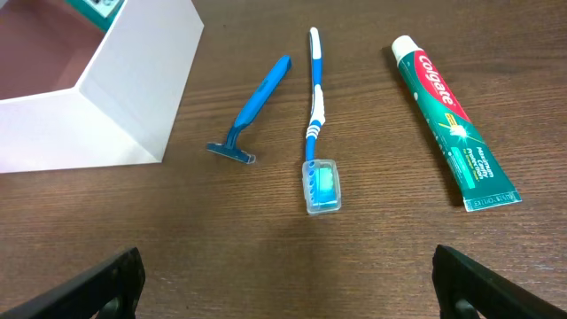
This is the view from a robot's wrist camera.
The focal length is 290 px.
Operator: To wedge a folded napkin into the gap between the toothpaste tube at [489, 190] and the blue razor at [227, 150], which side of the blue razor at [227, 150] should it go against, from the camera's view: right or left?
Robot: right
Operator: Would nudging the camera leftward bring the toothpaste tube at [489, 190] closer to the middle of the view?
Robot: no
